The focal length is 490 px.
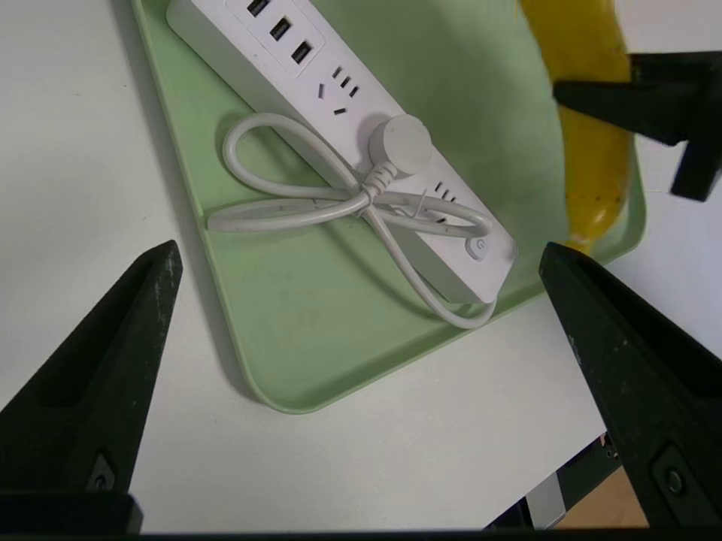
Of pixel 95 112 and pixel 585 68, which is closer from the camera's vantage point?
pixel 95 112

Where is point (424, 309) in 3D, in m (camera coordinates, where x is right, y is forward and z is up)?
(0.039, 0.310, -0.024)

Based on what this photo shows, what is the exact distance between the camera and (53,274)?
0.652 feet

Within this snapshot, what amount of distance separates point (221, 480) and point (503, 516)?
0.364m

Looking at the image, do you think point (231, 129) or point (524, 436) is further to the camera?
point (524, 436)

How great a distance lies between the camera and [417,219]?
25.9 centimetres

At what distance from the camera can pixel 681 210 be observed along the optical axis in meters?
0.495

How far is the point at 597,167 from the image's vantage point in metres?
0.280

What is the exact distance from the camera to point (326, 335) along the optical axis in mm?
271

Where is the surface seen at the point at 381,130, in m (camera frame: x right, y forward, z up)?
(0.010, 0.241, 0.069)

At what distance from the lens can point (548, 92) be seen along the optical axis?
0.384 metres

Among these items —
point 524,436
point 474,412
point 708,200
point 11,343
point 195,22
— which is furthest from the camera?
point 708,200

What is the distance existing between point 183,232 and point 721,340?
0.566m

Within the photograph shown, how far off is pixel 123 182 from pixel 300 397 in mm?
140

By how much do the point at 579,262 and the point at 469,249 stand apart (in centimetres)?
17.5

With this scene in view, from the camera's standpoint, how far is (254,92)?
0.763 ft

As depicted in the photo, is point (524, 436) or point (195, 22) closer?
point (195, 22)

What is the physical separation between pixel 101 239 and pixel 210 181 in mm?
58

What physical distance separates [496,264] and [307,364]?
0.428ft

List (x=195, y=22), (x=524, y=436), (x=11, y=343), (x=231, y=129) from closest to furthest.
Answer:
(x=11, y=343)
(x=195, y=22)
(x=231, y=129)
(x=524, y=436)

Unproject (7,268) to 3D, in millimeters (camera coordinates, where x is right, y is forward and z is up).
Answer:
(-147, 190, 1)

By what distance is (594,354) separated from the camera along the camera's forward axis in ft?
0.340

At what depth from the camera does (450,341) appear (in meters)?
0.309
